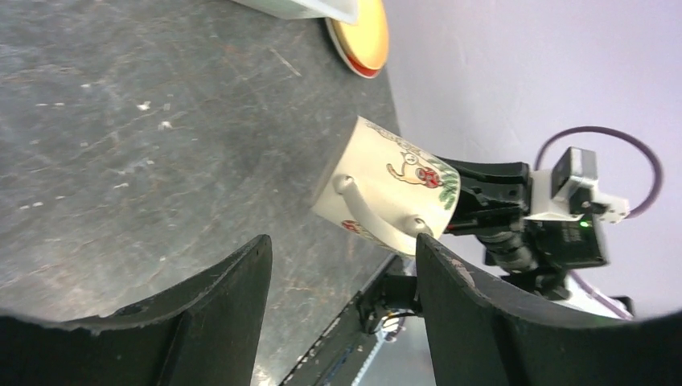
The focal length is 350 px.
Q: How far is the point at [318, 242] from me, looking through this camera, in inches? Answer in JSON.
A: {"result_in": 20.6}
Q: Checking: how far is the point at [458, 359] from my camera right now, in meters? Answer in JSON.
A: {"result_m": 0.090}
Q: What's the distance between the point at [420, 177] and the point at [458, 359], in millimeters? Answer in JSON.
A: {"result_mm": 220}
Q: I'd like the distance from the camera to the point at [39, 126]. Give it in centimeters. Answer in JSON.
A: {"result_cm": 25.2}
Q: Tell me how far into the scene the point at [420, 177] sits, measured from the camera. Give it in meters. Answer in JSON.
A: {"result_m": 0.300}
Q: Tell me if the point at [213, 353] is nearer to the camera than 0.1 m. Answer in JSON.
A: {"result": true}
